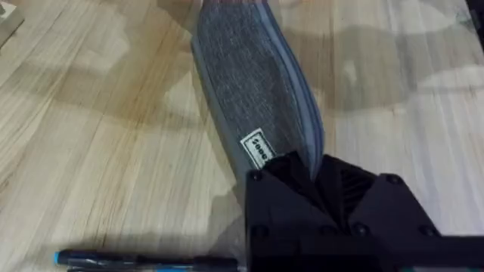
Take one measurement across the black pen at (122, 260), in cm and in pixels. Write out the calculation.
Real size ≈ 12.7 cm
Opposite edges: (54, 260), (237, 260)
Apparent size = 237 - 54 = 183 px
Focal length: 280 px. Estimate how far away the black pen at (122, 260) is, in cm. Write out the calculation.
Distance = focal length * real size / apparent size = 280 * 12.7 / 183 = 19.4 cm
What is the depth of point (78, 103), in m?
0.249
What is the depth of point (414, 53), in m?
0.378
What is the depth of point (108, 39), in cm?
28.4
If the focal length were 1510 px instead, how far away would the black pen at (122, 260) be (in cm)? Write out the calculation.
Distance = focal length * real size / apparent size = 1510 * 12.7 / 183 = 104.8 cm
